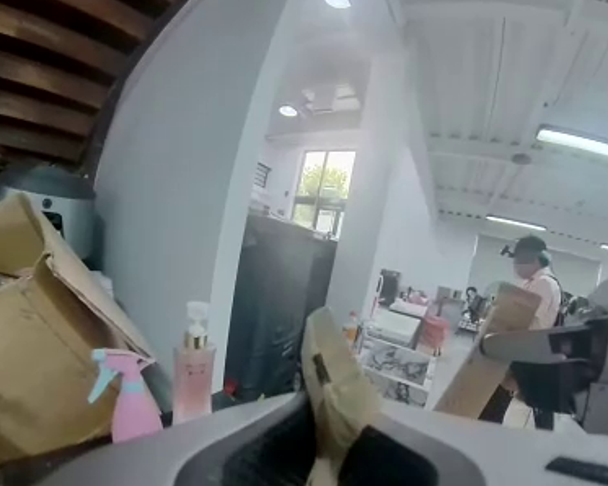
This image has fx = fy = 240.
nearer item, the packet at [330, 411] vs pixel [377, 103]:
packet at [330, 411]
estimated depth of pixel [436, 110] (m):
2.38
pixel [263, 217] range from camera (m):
1.02
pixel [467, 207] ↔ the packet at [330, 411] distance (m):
5.16
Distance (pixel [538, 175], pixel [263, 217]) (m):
4.05
